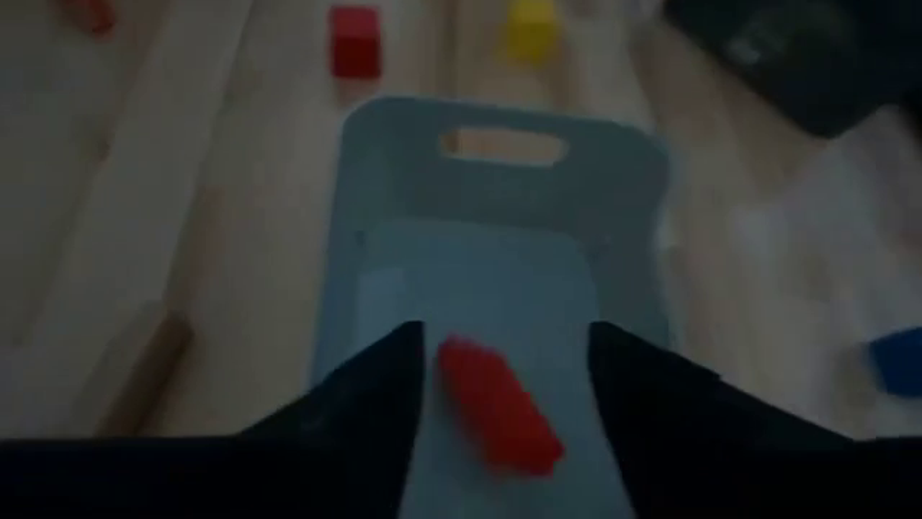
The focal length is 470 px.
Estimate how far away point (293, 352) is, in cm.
21.1
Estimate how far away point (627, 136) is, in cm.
19.9
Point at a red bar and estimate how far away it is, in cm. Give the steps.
Location: (497, 405)
Opposite edges: (446, 339), (539, 476)
Apparent size = √((539 - 446)² + (476 - 339)²) = 166 px
True size ≈ 6.8 cm
Depth = focal length × true size / apparent size = 470 × 6.8 / 166 = 19.3 cm
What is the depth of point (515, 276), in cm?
24.6
